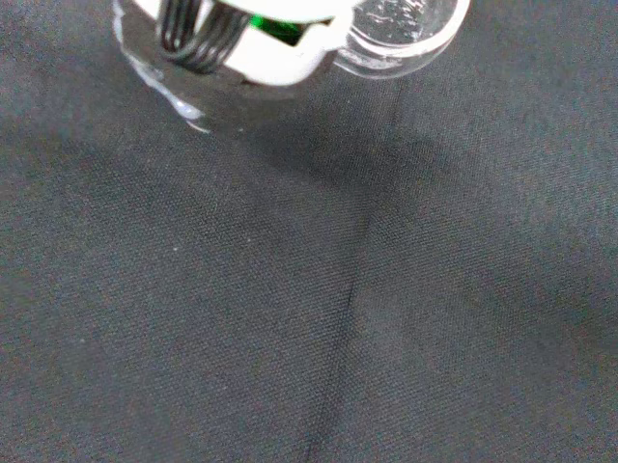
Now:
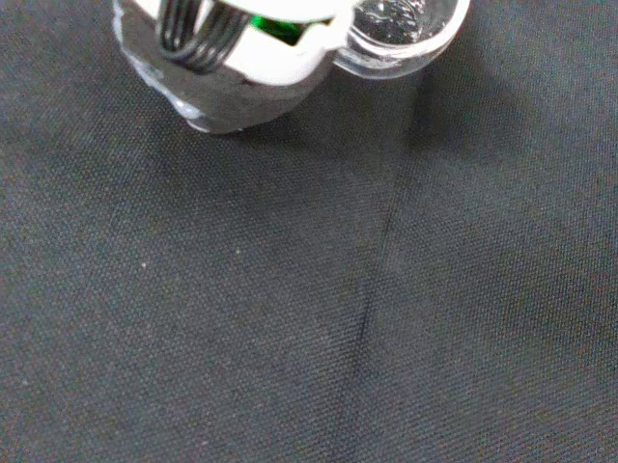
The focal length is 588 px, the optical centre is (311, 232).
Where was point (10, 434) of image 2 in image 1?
[74, 379]
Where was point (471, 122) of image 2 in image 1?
[437, 137]
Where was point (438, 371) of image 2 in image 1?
[409, 335]
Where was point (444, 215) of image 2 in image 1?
[414, 212]
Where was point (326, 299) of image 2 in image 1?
[320, 278]
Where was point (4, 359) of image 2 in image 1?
[67, 321]
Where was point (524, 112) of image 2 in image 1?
[481, 129]
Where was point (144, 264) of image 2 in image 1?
[175, 249]
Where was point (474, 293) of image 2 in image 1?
[438, 275]
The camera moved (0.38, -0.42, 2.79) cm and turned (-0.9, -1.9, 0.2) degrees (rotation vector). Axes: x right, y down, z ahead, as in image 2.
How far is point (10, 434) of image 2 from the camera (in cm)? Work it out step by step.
Match in image 1: (74, 379)
Lens distortion: small
Corrected for the turn = (74, 379) rotated by (0.9, 1.9, -0.2) degrees = (98, 368)
Parallax in x = 98 - 10 = 88 px
Pixels from centre = 98 - 311 = -213 px
Depth = (focal length * move right - pixels from centre * move ahead) / parallax = (588 * 0.38 - (-213) * 2.79) / 88 = (223.44 - (-594.27)) / 88 = 817.71 / 88 = 9.3 cm
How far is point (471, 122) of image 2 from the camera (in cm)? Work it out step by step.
Match in image 1: (437, 137)
Lens distortion: small
Corrected for the turn = (437, 137) rotated by (0.9, 1.9, -0.2) degrees = (458, 126)
Parallax in x = 458 - 471 = -13 px
Pixels from centre = 458 - 311 = 147 px
Depth = (focal length * move right - pixels from centre * move ahead) / parallax = (588 * 0.38 - 147 * 2.79) / (-13) = (223.44 - 410.13) / (-13) = -186.69 / (-13) = 14.4 cm
